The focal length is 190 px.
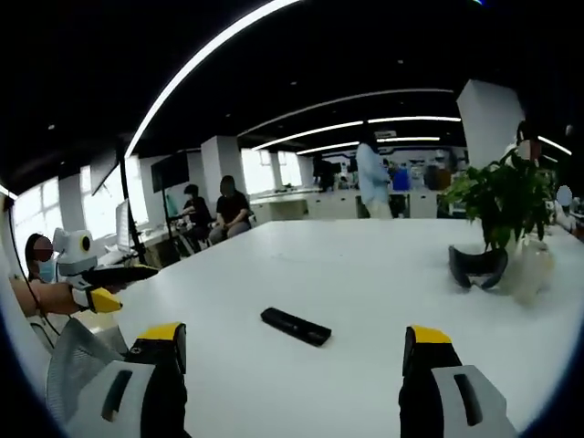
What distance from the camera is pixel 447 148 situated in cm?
336.1

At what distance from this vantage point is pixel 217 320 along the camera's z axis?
1.230ft

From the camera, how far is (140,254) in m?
0.765

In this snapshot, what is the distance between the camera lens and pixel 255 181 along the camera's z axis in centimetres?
478.5

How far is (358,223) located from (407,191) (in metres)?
1.831

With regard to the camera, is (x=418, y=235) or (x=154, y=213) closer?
(x=418, y=235)

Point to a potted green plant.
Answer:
[497, 196]

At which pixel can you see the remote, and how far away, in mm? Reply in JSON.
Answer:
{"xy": [295, 326], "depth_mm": 319}

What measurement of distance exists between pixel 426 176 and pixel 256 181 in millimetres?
3897

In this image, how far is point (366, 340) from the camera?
0.886 ft

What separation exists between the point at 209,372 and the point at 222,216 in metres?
2.117

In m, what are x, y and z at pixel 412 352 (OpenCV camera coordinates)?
(0.059, 0.058, 0.068)

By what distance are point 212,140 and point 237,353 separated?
4277mm

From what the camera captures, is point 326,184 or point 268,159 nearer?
point 326,184

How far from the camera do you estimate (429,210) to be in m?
2.018

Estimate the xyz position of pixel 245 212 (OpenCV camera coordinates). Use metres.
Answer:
(-0.563, -0.251, 2.187)

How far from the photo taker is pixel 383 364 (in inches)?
8.39

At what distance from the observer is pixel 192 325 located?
0.357 metres

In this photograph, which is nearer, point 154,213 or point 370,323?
point 370,323
